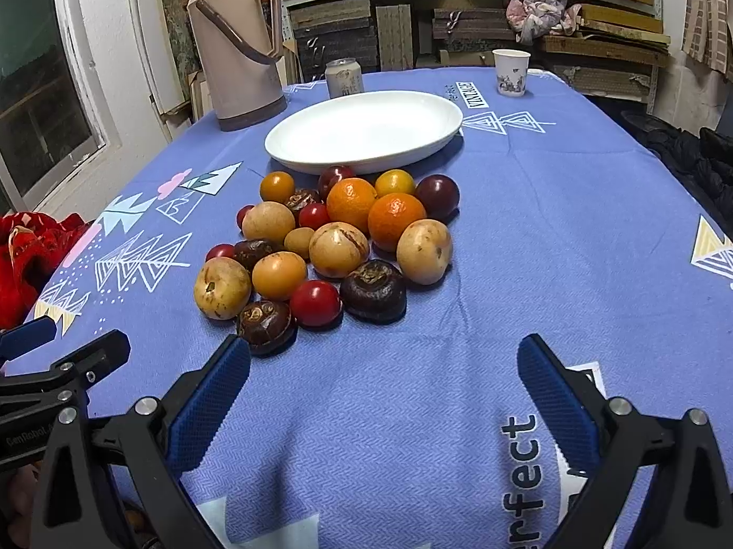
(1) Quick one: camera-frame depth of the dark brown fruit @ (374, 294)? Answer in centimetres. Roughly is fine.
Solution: 20 cm.
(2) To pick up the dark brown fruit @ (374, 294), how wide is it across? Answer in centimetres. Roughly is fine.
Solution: That'd be about 4 cm.
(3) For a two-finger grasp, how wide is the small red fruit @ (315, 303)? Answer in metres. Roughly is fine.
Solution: It measures about 0.03 m.
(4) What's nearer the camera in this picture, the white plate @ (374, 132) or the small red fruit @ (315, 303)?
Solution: Should be the small red fruit.
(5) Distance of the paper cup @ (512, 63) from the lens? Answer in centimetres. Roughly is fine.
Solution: It's about 48 cm away.
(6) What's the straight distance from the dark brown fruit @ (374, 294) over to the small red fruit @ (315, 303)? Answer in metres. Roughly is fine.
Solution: I get 0.04 m.
